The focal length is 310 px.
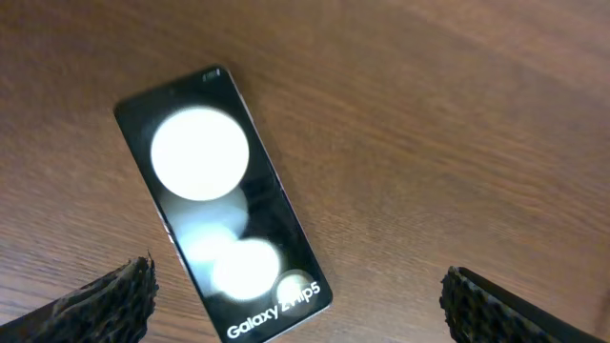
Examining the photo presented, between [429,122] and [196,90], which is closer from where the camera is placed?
[196,90]

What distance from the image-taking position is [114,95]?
0.192 metres

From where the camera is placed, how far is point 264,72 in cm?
20.9

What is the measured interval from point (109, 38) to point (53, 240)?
12.8 centimetres

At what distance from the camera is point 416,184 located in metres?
0.219

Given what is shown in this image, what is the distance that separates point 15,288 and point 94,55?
0.144 meters

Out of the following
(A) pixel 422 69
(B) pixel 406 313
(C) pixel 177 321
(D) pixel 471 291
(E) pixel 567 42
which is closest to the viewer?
(D) pixel 471 291

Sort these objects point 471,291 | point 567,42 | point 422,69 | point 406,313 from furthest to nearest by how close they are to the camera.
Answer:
point 567,42
point 422,69
point 406,313
point 471,291

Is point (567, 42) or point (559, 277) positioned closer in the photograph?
point (559, 277)

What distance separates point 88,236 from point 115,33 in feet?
0.420

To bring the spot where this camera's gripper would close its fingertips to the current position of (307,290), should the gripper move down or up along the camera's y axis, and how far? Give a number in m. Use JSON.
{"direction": "down", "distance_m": 0.039}

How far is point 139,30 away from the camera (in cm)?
19.9

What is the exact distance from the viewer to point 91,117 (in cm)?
18.9

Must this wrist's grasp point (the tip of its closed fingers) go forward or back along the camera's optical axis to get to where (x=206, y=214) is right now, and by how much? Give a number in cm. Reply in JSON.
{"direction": "forward", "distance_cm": 8.9}

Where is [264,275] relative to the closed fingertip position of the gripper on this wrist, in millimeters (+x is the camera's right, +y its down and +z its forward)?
(-24, 28, 90)

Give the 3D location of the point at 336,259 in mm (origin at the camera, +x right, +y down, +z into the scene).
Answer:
(21, 58, 204)

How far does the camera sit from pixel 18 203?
0.178 meters

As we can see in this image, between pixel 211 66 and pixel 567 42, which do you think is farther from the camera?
pixel 567 42

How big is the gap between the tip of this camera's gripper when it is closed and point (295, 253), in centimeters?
9.7

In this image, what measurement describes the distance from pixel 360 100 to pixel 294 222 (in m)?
0.097

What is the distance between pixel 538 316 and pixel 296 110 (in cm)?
17.2

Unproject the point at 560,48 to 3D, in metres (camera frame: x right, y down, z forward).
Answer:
(0.209, -0.102, 0.251)

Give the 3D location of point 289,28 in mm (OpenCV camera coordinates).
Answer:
(-11, -101, 215)

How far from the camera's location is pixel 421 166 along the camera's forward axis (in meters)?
0.221

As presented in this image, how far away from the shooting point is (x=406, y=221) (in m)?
0.214

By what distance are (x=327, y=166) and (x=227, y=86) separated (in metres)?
0.083

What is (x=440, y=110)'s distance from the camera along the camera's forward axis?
0.746 ft
